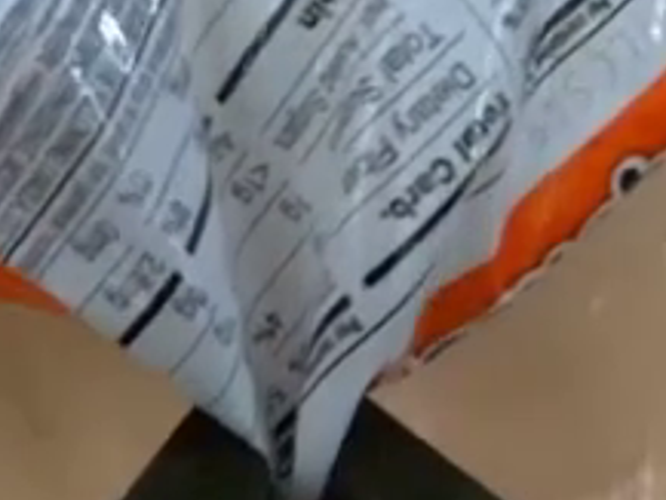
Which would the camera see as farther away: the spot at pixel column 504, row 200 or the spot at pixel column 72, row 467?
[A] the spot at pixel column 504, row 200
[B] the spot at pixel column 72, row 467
B
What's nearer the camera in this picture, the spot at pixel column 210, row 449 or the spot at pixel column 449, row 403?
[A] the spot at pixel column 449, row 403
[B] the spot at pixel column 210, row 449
B
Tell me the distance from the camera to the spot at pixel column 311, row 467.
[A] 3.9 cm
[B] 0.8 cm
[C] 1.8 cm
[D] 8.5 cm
D
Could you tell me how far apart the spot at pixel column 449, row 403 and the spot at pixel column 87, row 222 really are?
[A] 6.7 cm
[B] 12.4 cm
A
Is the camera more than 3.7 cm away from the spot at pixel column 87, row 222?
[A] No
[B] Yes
B
